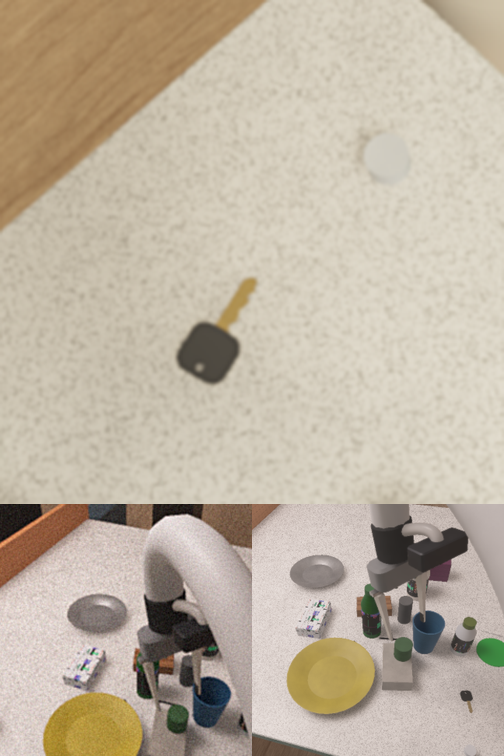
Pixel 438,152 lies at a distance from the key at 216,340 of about 13.7 centimeters.
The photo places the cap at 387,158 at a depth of 38.8 centimeters.
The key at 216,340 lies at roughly 39.3 centimeters from the camera.
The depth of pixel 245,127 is 42.3 centimeters.
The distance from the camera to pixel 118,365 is 40.4 centimeters.
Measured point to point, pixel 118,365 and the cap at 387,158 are 15.7 centimeters apart.
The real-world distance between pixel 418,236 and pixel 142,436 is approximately 15.6 centimeters.
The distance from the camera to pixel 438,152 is 39.6 centimeters.
